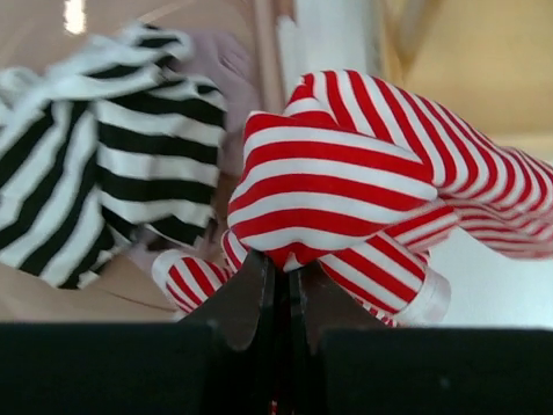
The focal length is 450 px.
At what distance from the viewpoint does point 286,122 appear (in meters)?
0.119

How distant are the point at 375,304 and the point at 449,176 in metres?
0.045

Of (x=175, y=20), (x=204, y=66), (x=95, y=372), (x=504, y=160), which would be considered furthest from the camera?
(x=175, y=20)

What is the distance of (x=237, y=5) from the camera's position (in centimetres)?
45.2

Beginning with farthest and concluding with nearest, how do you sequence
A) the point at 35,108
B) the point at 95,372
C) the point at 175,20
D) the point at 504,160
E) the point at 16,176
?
the point at 175,20, the point at 16,176, the point at 35,108, the point at 504,160, the point at 95,372

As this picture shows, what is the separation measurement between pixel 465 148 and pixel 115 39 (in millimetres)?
377

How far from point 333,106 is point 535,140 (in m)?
0.387

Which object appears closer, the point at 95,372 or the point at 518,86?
the point at 95,372

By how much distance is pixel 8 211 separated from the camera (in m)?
0.406

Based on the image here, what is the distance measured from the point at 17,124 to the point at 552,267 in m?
0.516

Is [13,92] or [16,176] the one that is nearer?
[16,176]

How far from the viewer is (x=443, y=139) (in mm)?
120

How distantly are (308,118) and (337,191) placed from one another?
21 mm

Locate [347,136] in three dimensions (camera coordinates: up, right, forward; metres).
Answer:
(0.018, 0.018, 0.115)

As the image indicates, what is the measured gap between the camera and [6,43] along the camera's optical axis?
47.5 centimetres

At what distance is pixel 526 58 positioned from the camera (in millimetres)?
489

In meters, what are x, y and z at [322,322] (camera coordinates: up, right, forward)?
(-0.020, 0.008, 0.080)

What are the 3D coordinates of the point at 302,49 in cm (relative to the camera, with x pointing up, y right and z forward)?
(18.3, 3.0, 51.3)

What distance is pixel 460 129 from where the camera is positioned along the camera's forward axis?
0.125m

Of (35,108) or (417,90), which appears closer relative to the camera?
(35,108)

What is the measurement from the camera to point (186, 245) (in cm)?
40.0

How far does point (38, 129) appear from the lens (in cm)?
38.5

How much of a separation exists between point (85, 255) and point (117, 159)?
93 mm
